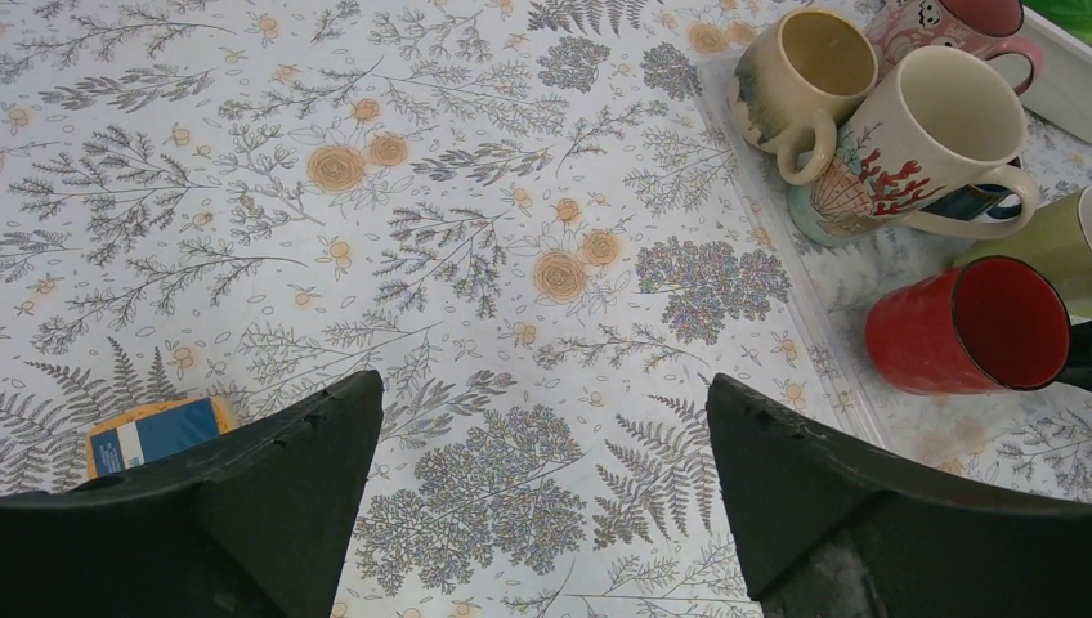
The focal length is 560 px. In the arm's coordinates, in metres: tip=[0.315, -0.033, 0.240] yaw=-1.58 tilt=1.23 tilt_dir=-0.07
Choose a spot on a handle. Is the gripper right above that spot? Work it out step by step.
Handle: at (1014, 179)
Where the gripper would land: (480, 463)
Offset right in the picture ~ 0.323 m
Offset up in the picture ~ 0.171 m
Picture right, in the arm's axes = (cos(yaw), sin(yaw)) = (cos(-1.58), sin(-1.58)) = (-0.009, -1.000)
Picture up, in the arm's axes = (-sin(yaw), cos(yaw)) = (1.000, -0.009)
Move = offset right * picture right + offset up * picture up = 0.323 * (-0.009, -1.000) + 0.171 * (1.000, -0.009) = (0.168, -0.325) m
New position = tip + move = (0.315, -0.033) + (0.168, -0.325) = (0.483, -0.358) m
Length of the move = sqrt(0.168**2 + (-0.325)**2) = 0.366 m
Lined up (within 0.02 m)? 0.366 >= 0.02, so no
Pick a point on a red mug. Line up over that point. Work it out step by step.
Red mug: at (972, 312)
Where the gripper would land: (480, 463)
Offset right in the picture ~ 0.343 m
Offset up in the picture ~ 0.106 m
Picture right, in the arm's axes = (cos(yaw), sin(yaw)) = (cos(-1.58), sin(-1.58)) = (-0.009, -1.000)
Picture up, in the arm's axes = (-sin(yaw), cos(yaw)) = (1.000, -0.009)
Move = offset right * picture right + offset up * picture up = 0.343 * (-0.009, -1.000) + 0.106 * (1.000, -0.009) = (0.103, -0.344) m
New position = tip + move = (0.315, -0.033) + (0.103, -0.344) = (0.418, -0.377) m
Length of the move = sqrt(0.103**2 + (-0.344)**2) = 0.359 m
Lined up to begin with (within 0.02 m)? 0.359 >= 0.02, so no
